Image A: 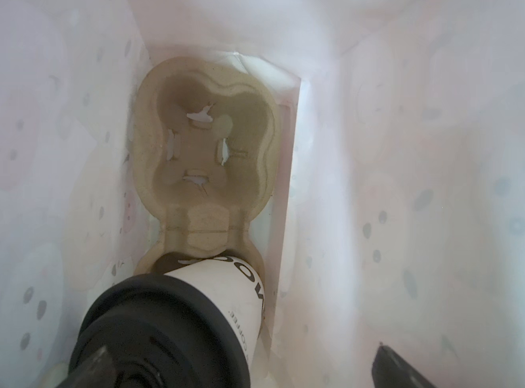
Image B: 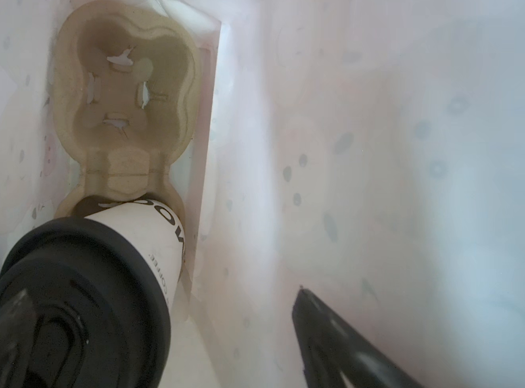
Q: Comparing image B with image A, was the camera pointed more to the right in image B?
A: yes
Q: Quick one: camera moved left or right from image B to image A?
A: left
